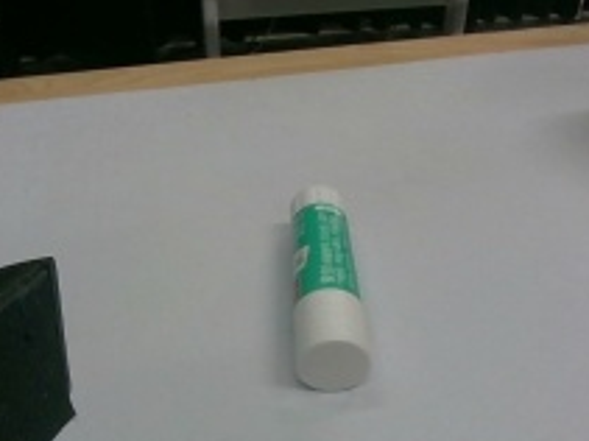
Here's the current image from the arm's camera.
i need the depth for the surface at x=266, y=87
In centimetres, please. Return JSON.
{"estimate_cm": 42.4}
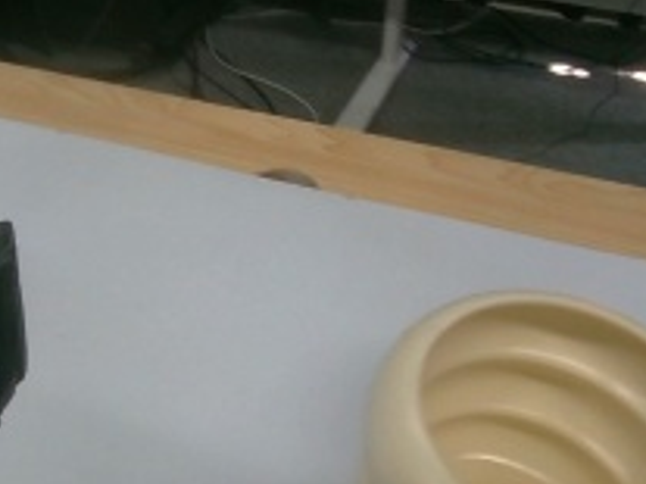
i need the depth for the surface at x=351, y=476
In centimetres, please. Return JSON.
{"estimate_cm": 27.6}
